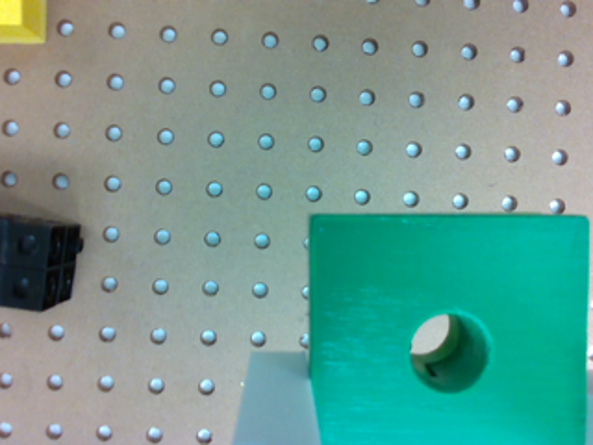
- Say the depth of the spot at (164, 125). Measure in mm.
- 283 mm
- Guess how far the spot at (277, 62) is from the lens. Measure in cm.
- 28.4 cm
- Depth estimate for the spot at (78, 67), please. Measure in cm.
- 28.0 cm
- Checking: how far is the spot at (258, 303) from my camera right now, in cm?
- 28.8 cm
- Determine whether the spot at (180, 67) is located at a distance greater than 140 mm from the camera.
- Yes
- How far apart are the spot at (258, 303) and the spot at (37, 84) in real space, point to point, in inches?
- 6.0 in
